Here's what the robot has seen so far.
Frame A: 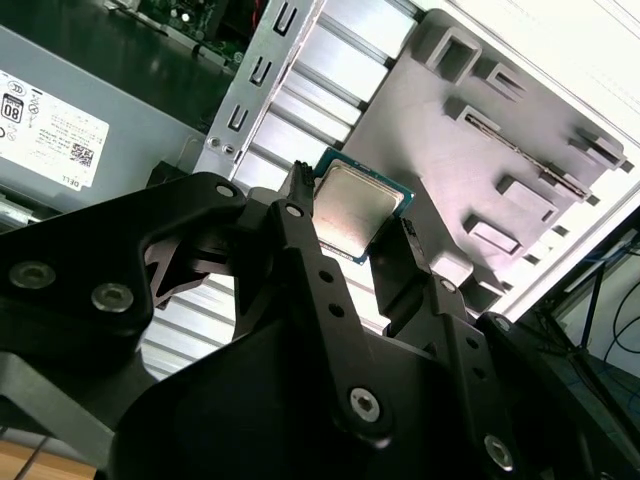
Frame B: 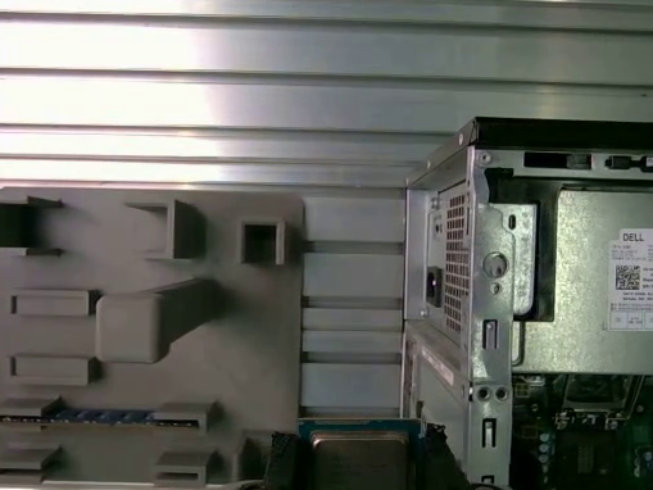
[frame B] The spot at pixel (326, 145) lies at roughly 365 millimetres from the camera.
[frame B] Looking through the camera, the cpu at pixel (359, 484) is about 146 millimetres away.
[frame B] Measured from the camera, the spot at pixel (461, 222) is 266 millimetres away.
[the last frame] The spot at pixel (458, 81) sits 366 millimetres from the camera.
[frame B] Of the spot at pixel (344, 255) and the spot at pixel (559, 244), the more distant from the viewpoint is the spot at pixel (344, 255).
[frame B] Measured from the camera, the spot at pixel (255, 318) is 358 millimetres away.
